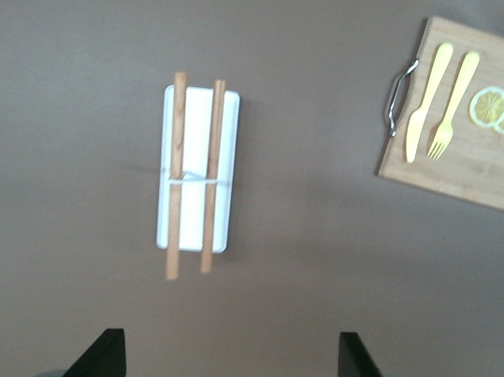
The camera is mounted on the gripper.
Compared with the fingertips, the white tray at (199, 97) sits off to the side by 6.9 centimetres to the left.
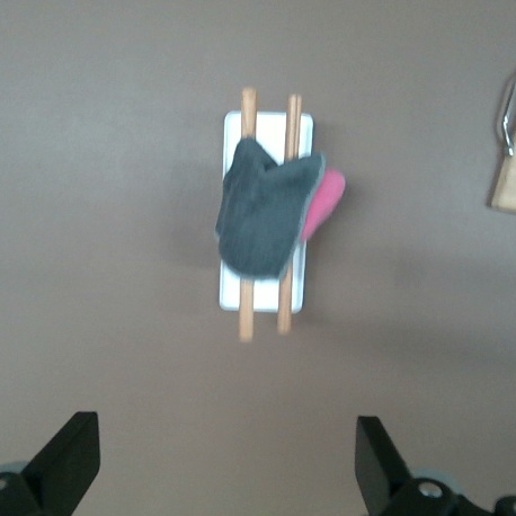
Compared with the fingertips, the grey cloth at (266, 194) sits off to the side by 2.0 centimetres to the right.
